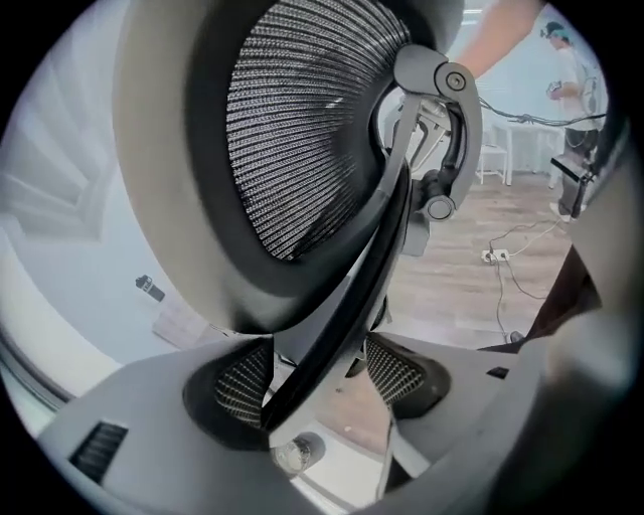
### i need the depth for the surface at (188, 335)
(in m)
That's 0.680 meters.

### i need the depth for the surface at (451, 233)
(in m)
That's 1.109 meters.

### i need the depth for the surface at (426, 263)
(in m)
That's 1.078 meters.

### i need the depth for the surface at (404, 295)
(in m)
That's 1.013 meters.

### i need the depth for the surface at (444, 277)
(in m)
That's 0.928 meters.

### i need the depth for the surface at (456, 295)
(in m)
That's 0.804 meters.

